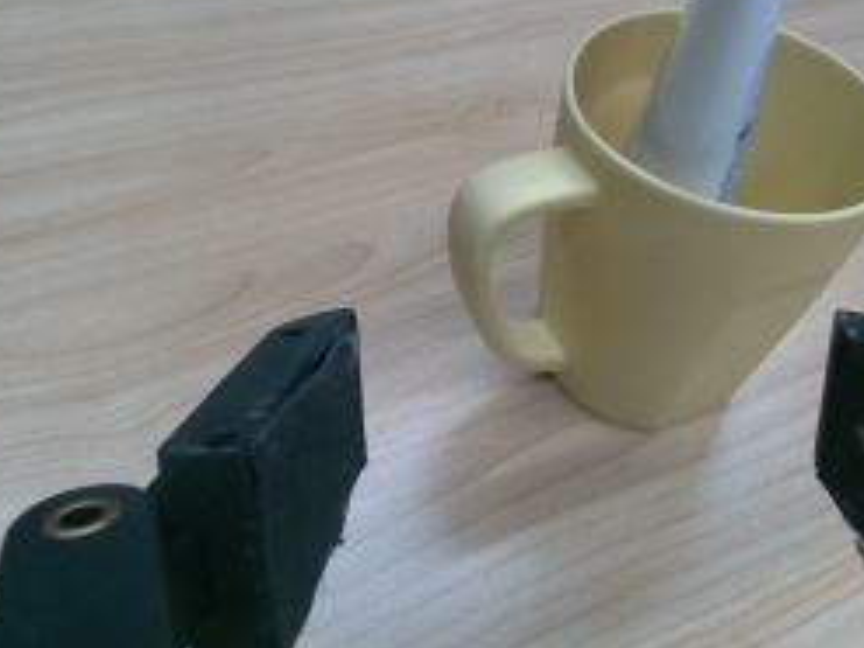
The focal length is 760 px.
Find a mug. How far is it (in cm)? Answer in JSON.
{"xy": [683, 274], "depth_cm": 17.9}
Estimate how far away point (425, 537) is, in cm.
21.1
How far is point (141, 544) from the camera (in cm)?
6.0
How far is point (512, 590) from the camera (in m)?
0.205
